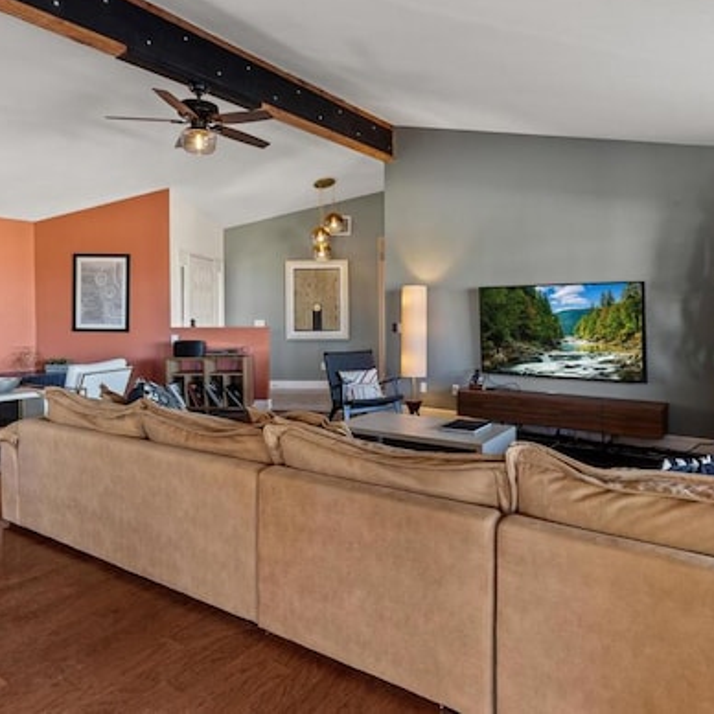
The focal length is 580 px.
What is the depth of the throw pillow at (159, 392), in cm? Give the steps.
Opposite edges: (125, 396), (185, 404)
Actual size ≈ 38.2 cm
Size in pixels = sqrt((185 - 125)^2 + (404 - 396)^2) = 61 px
Depth = focal length * actual size / size in pixels = 580 * 38.2 / 61 = 363.2 cm
